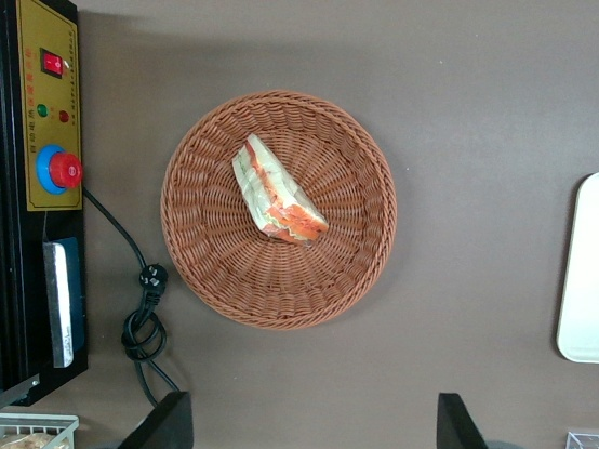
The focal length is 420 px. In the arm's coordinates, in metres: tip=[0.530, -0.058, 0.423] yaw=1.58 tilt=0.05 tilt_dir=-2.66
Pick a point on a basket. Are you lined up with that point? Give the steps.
Basket: pixel (357, 271)
Going straight down, the gripper lands at: (344, 267)
Gap right in the picture ≈ 0.017 m
Gap up in the picture ≈ -0.004 m
Picture right, in the arm's axes = (cos(yaw), sin(yaw)) = (cos(1.58), sin(1.58)) = (-0.009, 1.000)
Picture up, in the arm's axes = (-sin(yaw), cos(yaw)) = (-1.000, -0.009)
Move = gap right × picture right + gap up × picture up = 0.017 × (-0.009, 1.000) + (-0.004) × (-1.000, -0.009) = (0.004, 0.017) m
Target = tip + move = (0.530, -0.058) + (0.004, 0.017) = (0.534, -0.041) m
Length of the move = √(0.004² + 0.017²) = 0.017 m
Lined up (within 0.02 m)? 0.017 < 0.02, so yes
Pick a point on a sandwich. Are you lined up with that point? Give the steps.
Sandwich: pixel (277, 203)
Going straight down, the gripper lands at: (344, 267)
Gap right in the picture ≈ -0.066 m
Gap up in the picture ≈ 0.082 m
Picture right, in the arm's axes = (cos(yaw), sin(yaw)) = (cos(1.58), sin(1.58)) = (-0.009, 1.000)
Picture up, in the arm's axes = (-sin(yaw), cos(yaw)) = (-1.000, -0.009)
Move = gap right × picture right + gap up × picture up = -0.066 × (-0.009, 1.000) + 0.082 × (-1.000, -0.009) = (-0.081, -0.067) m
Target = tip + move = (0.530, -0.058) + (-0.081, -0.067) = (0.449, -0.125) m
Length of the move = √((-0.081)² + (-0.067)²) = 0.105 m
Lined up (within 0.02 m)? 0.105 ≥ 0.02, so no
